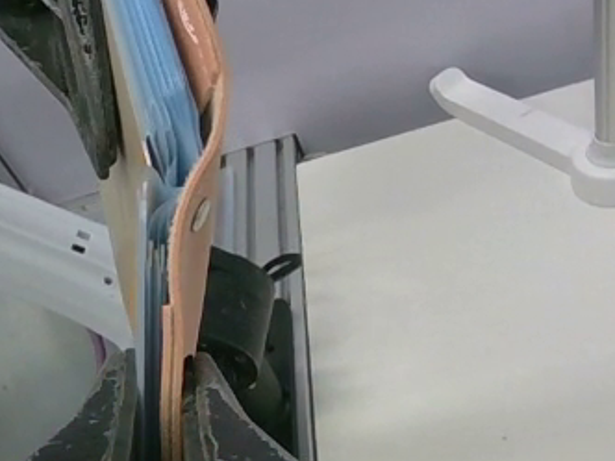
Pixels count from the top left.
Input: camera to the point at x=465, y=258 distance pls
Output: The depth is 636 millimetres.
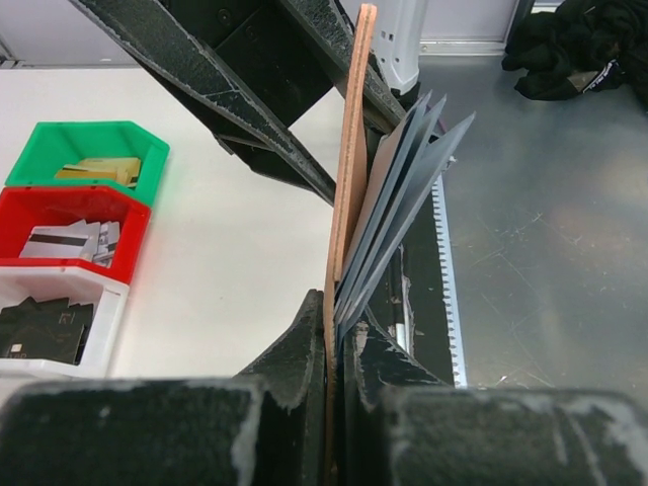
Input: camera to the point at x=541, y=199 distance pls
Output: The depth is 627 millimetres.
